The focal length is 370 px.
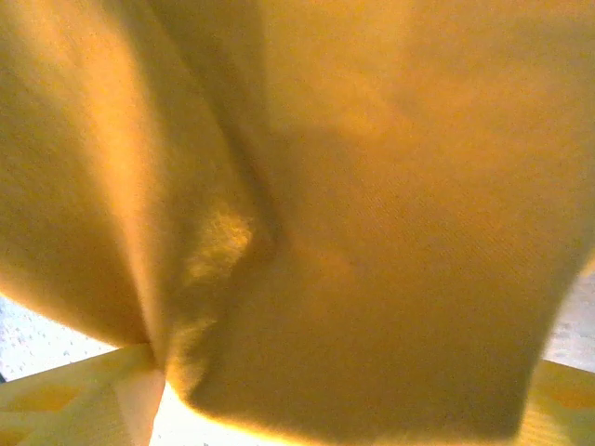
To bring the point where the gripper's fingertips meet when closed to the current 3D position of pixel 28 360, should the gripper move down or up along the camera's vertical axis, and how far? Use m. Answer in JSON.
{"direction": "down", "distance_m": 0.079}

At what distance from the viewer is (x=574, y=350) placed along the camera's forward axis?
149mm

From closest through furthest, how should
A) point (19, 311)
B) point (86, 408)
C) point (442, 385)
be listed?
point (86, 408)
point (442, 385)
point (19, 311)

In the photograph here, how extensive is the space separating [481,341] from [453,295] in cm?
1.2

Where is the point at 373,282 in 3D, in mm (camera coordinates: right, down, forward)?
(19, 14, 95)

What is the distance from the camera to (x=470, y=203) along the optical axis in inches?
3.65

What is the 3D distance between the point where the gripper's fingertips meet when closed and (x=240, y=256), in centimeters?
3.2

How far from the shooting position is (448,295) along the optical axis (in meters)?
0.090

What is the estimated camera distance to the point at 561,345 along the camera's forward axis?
0.497 feet

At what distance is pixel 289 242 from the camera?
3.98 inches

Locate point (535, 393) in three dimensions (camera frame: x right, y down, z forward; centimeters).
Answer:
(4.5, 3.2, 6.8)

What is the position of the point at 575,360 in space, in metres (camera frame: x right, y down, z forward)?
(0.114, 0.055, 0.149)

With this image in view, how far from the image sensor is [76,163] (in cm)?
10.5

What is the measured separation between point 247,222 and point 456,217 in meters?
0.055

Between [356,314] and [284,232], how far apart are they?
29 mm

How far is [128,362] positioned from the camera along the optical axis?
0.079 meters

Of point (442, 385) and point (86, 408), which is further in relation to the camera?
point (442, 385)

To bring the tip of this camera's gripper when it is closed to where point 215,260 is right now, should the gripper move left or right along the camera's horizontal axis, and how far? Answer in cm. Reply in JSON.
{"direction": "left", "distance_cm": 2.4}

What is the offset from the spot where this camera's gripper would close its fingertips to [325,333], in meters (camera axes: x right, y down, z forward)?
(0.006, -0.007, 0.001)

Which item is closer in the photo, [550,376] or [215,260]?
[550,376]

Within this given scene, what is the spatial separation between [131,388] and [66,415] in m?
0.019

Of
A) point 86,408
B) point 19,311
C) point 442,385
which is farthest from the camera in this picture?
point 19,311

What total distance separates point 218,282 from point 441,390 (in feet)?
0.202

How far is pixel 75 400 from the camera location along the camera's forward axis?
0.065m

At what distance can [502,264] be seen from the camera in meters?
0.089
